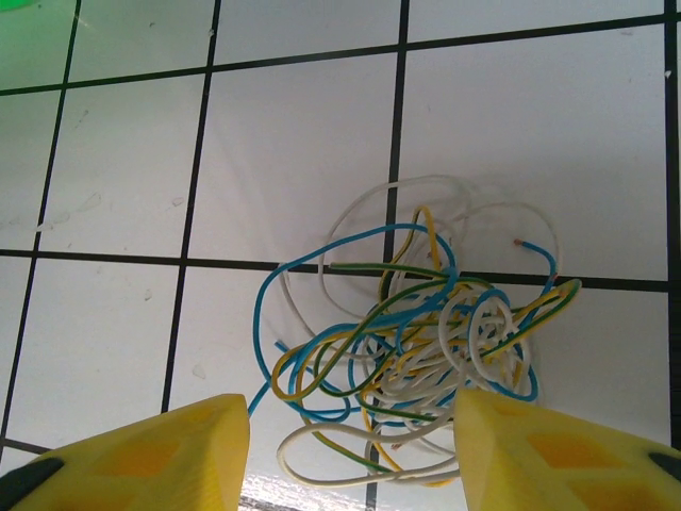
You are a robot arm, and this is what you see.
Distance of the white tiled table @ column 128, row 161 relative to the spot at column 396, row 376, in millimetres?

Approximately 180 mm

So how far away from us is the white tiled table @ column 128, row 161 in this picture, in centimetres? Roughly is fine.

Approximately 22 cm

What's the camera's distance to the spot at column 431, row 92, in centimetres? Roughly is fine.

Approximately 18 cm

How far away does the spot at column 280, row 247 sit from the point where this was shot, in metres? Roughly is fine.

Approximately 0.19 m

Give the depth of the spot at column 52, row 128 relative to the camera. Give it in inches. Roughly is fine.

Approximately 10 in

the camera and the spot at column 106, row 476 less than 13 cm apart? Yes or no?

Yes

